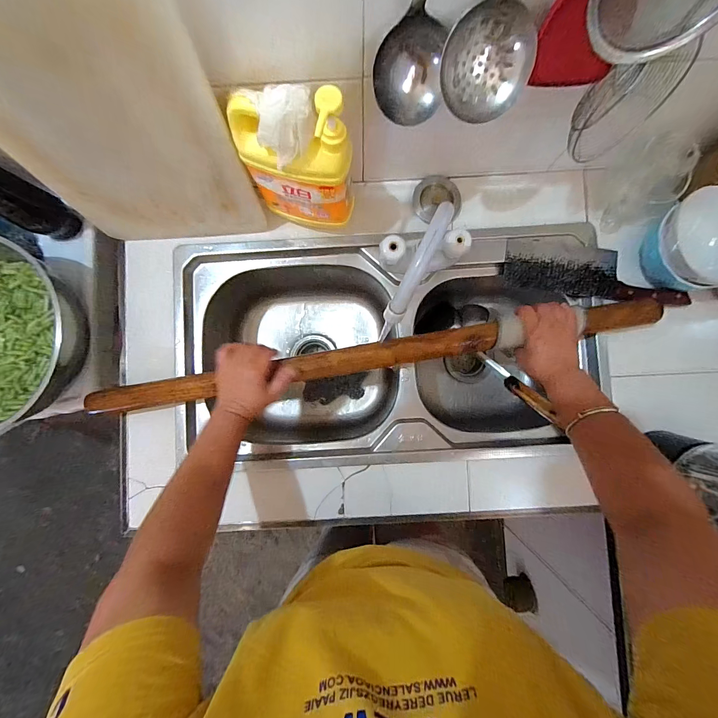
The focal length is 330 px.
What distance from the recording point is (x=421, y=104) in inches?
14.66

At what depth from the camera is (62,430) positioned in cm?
140.0

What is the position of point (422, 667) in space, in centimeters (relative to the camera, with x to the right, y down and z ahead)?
(4.6, 22.2, 23.6)

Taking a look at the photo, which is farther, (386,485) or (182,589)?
(386,485)

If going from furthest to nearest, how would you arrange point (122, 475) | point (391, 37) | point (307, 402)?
point (307, 402), point (122, 475), point (391, 37)

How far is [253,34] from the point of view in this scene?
0.345 m

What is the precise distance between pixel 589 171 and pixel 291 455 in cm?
72.1

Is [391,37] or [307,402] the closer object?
[391,37]

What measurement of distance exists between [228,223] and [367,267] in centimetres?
25.3

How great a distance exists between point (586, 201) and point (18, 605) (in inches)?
98.36

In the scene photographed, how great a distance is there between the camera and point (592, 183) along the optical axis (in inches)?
22.48

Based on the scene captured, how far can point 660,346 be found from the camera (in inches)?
26.47

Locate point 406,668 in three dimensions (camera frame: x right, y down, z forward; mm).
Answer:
(34, 223, 237)

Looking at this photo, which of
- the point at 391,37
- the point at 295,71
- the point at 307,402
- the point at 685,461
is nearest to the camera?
the point at 391,37

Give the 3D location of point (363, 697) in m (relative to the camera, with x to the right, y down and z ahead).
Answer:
(0.003, 0.222, 0.215)

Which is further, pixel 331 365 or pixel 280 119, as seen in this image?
pixel 331 365

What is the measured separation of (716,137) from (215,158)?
724 mm

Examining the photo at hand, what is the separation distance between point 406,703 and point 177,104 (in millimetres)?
579

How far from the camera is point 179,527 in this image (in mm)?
355

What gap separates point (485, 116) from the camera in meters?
0.366

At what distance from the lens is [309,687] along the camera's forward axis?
22.7cm

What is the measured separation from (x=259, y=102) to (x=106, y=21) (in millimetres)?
134

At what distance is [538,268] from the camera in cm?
57.3
